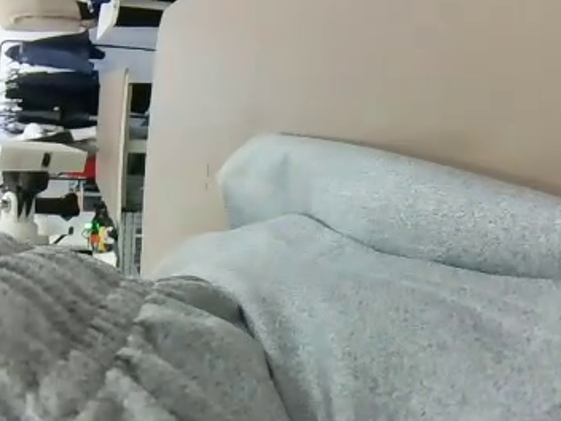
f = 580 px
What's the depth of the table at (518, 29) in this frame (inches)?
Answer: 6.0 in
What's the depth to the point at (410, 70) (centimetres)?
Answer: 20.4 cm
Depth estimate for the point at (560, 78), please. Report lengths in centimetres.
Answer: 13.8 cm
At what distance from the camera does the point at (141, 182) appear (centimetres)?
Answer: 228.7 cm
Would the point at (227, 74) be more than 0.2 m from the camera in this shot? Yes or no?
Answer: Yes
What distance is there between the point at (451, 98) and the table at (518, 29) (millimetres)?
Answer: 35 mm
